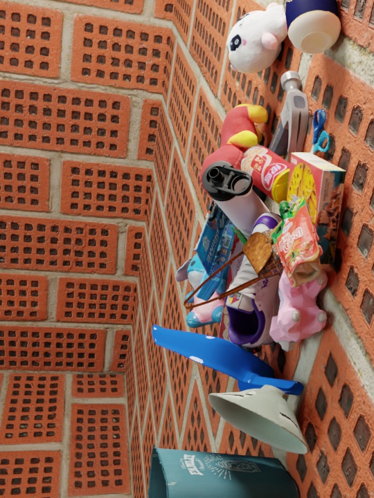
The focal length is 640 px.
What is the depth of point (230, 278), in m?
1.330
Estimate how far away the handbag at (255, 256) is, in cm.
101.9
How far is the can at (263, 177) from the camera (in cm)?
109.4
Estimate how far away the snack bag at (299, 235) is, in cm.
93.3
